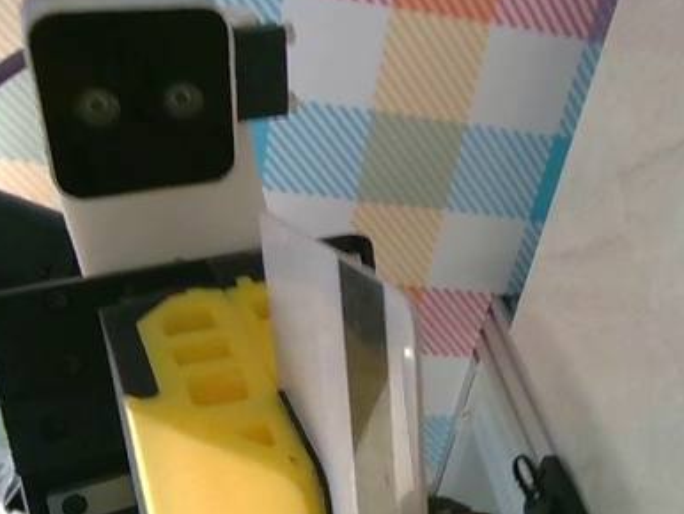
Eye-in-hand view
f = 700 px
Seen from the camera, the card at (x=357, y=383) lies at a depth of 0.084 m.
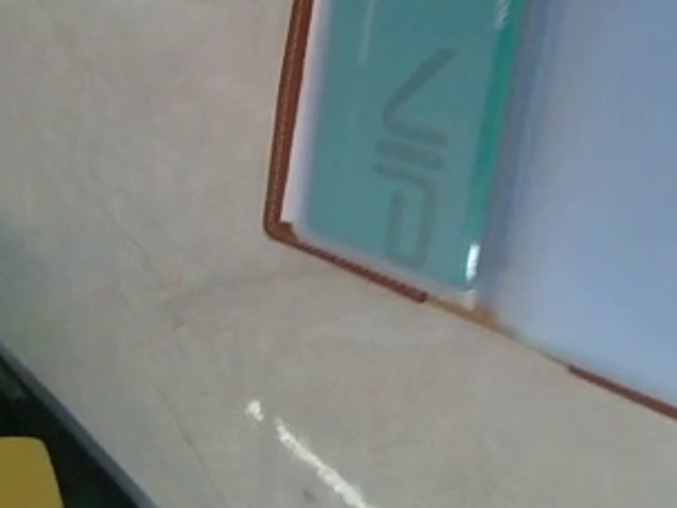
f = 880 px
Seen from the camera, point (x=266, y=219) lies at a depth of 0.260 m.
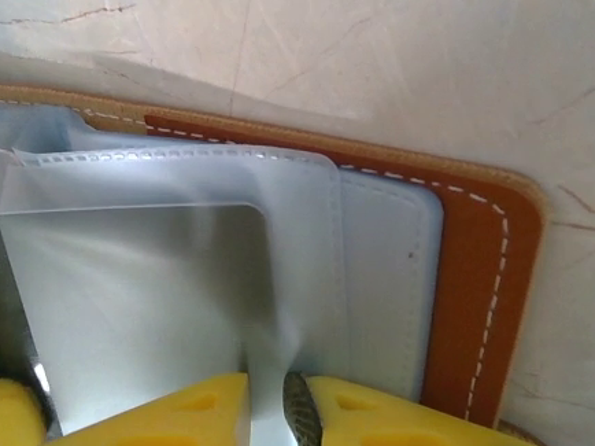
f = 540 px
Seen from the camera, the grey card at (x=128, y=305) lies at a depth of 0.093 m.
